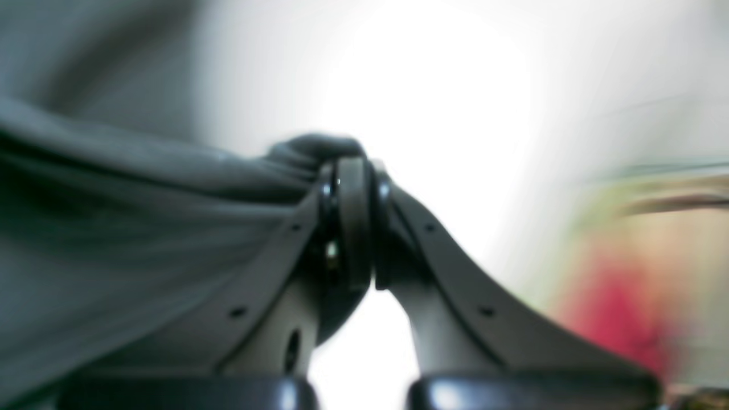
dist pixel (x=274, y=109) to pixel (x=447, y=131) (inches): 5.9
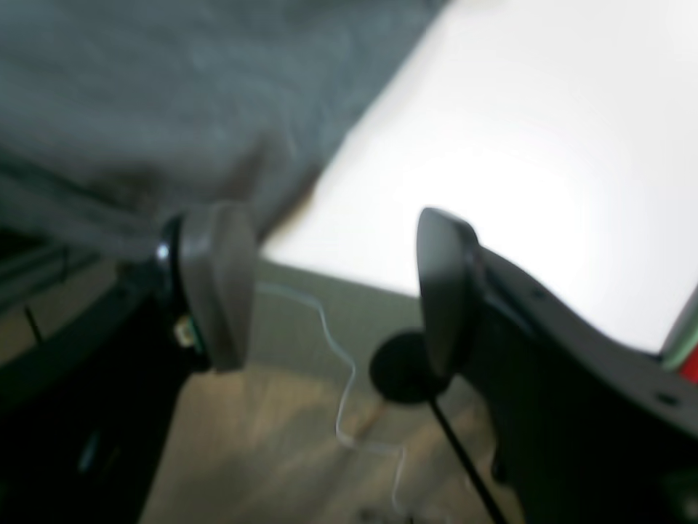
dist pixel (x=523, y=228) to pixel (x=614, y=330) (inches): 2.9
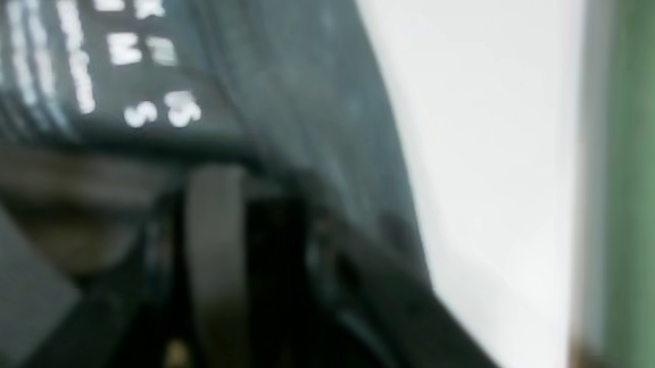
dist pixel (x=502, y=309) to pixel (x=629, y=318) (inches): 0.9
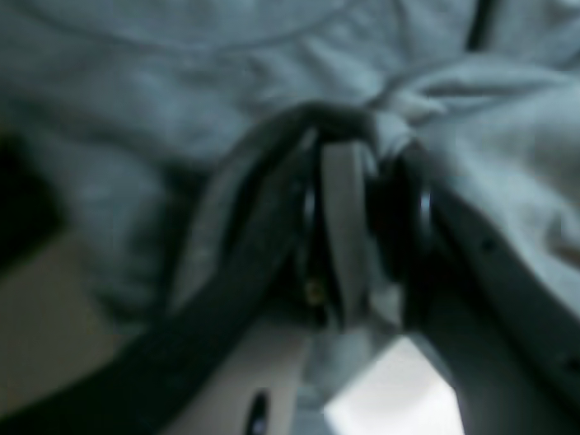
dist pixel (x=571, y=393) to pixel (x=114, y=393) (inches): 2.1
